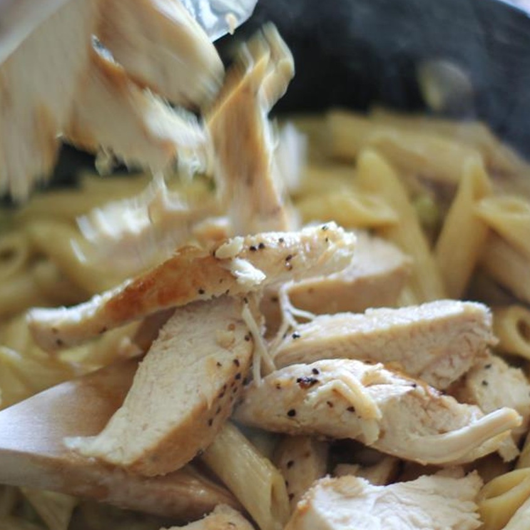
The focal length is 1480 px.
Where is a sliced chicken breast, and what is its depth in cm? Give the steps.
Position in the image: (198, 281)
Opposite edges: (31, 329), (351, 234)
Span in the image = sqrt((351 - 31)^2 + (329 - 234)^2) = 334 px
True span ≈ 8.5 cm
Depth = focal length * true span / span in the image = 1480 * 8.5 / 334 = 37.7 cm
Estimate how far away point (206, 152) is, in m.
0.364
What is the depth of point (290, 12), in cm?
46.6
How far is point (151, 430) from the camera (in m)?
0.365
